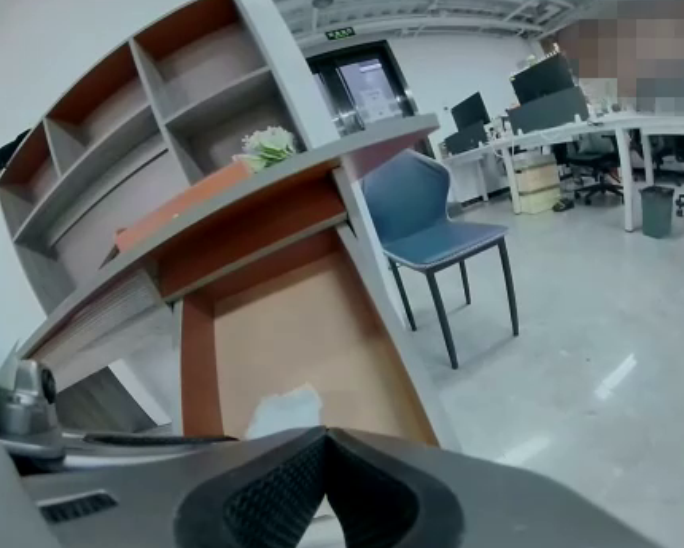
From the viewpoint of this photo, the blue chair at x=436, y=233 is 100.9 cm away.
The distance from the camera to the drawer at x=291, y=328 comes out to 25.2 cm.
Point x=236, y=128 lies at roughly 54.4 cm from the camera.
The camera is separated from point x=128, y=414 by 63.1 cm.
